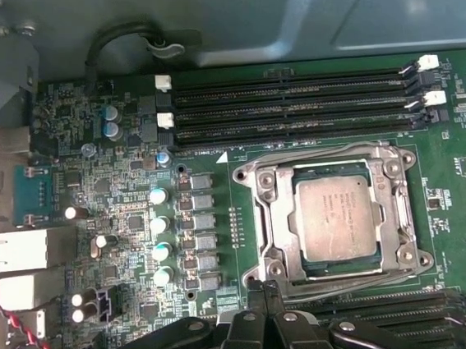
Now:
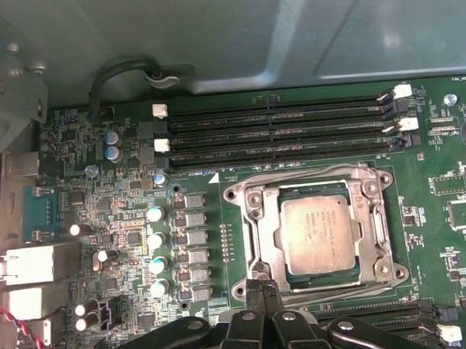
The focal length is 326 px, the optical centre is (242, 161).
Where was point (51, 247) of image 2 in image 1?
[44, 231]
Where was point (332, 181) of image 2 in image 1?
[351, 160]
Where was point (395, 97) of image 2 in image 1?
[420, 69]
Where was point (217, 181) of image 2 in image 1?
[225, 160]
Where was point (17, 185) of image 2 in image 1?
[7, 163]
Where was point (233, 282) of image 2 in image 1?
[244, 269]
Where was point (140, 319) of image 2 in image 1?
[143, 309]
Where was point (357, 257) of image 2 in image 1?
[378, 242]
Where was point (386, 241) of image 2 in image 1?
[410, 225]
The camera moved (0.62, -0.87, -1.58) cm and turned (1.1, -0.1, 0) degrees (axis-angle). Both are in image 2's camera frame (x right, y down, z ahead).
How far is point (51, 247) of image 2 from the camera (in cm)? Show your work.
Same point in image 1: (44, 231)
Lens distortion: small
With the camera's turn undone = (44, 231) rotated by (-1.1, 0.1, 0) degrees = (44, 237)
Parallax in y = 237 - 247 = -10 px
Pixels from centre = 237 - 161 = 76 px
Depth = (focal length · move down - pixels from centre · move ahead) / parallax = (326 · (-0.87) - 76 · (-1.58)) / (-10) = (-283.62 - (-120.08)) / (-10) = -163.54 / (-10) = 16.4 cm
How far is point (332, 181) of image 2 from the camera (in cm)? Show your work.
Same point in image 1: (351, 160)
Lens distortion: small
With the camera's turn undone = (351, 160) rotated by (-1.1, 0.1, 0) degrees = (352, 166)
Parallax in x = 352 - 332 = 20 px
Pixels from centre = 352 - 242 = 110 px
Depth = (focal length · move right - pixels from centre · move ahead) / parallax = (326 · 0.62 - 110 · (-1.58)) / 20 = (202.12 - (-173.8)) / 20 = 375.92 / 20 = 18.8 cm
